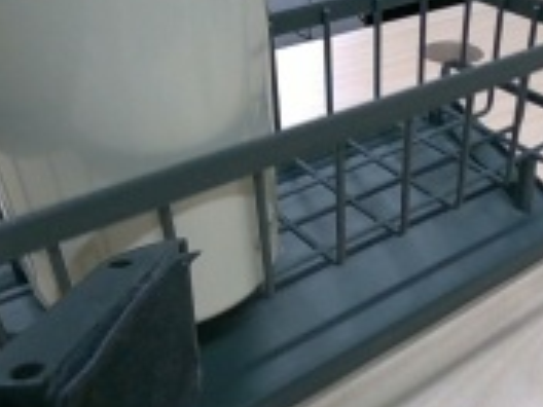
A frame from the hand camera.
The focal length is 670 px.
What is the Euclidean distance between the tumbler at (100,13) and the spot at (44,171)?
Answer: They're about 42 mm apart.
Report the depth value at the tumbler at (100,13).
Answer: The tumbler at (100,13) sits about 149 mm away.
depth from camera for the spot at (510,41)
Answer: Close to 530 mm.
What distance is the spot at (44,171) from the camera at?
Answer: That's 170 mm.
